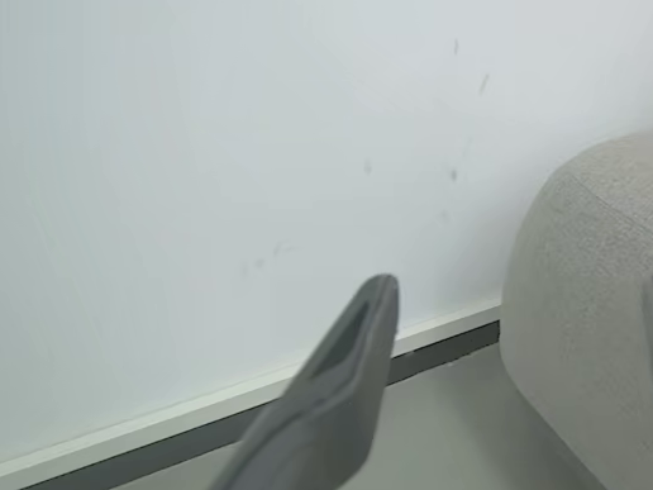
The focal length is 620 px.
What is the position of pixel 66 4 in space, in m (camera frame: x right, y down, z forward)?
(-0.157, -0.151, 0.447)

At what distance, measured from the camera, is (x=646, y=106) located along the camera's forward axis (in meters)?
0.654

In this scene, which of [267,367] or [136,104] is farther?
[267,367]

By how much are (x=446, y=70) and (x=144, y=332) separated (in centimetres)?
34.7

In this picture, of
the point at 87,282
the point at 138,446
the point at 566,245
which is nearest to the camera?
the point at 566,245

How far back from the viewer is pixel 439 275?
0.667 meters

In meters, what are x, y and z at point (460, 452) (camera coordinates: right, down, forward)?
(0.136, 0.217, 0.617)

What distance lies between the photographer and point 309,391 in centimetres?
8.8

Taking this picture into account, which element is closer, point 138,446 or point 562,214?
point 562,214

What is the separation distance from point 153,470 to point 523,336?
1.248 ft

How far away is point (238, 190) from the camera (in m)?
0.545

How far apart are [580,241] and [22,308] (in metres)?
0.425

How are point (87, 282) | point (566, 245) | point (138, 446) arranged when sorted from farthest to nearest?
point (138, 446) > point (87, 282) > point (566, 245)

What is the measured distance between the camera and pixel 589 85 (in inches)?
24.06

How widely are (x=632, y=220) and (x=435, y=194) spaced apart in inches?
9.37

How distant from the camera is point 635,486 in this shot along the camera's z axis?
1.332 feet

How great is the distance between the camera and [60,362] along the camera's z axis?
0.564m

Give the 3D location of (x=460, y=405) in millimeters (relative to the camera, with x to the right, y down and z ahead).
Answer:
(147, 180, 667)

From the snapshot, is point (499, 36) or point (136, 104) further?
point (499, 36)

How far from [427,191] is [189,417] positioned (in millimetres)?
310

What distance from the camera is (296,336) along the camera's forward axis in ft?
2.088

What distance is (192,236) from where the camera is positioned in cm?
55.1

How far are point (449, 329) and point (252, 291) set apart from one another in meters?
0.233
